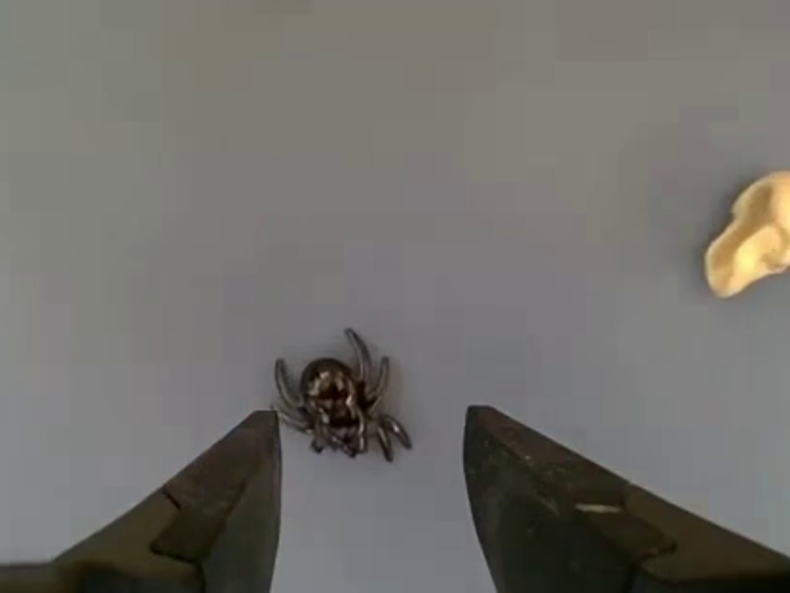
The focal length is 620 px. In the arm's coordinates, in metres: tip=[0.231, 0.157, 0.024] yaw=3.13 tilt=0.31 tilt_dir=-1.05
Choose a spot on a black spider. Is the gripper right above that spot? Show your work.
Black spider: at (338, 401)
Where the gripper would land: (377, 417)
Gap right in the image ≈ -0.009 m
Gap up in the image ≈ 0.004 m
Image right, in the arm's axes = (cos(yaw), sin(yaw)) = (cos(3.13), sin(3.13)) = (-1.000, 0.012)
Image up, in the arm's axes = (-sin(yaw), cos(yaw)) = (-0.012, -1.000)
Move = gap right × image right + gap up × image up = -0.009 × (-1.000, 0.012) + 0.004 × (-0.012, -1.000) = (0.009, -0.004) m
Goal = tip + move = (0.231, 0.157) + (0.009, -0.004) = (0.240, 0.153) m
Distance to move = √(0.009² + (-0.004)²) = 0.010 m
Lined up (within 0.02 m)? 0.010 < 0.02, so yes
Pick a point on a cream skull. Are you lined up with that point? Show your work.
Cream skull: at (775, 232)
Where the gripper would land: (377, 417)
Gap right in the image ≈ 0.072 m
Gap up in the image ≈ 0.039 m
Image right, in the arm's axes = (cos(yaw), sin(yaw)) = (cos(3.13), sin(3.13)) = (-1.000, 0.012)
Image up, in the arm's axes = (-sin(yaw), cos(yaw)) = (-0.012, -1.000)
Move = gap right × image right + gap up × image up = 0.072 × (-1.000, 0.012) + 0.039 × (-0.012, -1.000) = (-0.072, -0.038) m
Goal = tip + move = (0.231, 0.157) + (-0.072, -0.038) = (0.159, 0.119) m
Distance to move = √((-0.072)² + (-0.038)²) = 0.081 m
Lined up (within 0.02 m)? 0.081 ≥ 0.02, so no
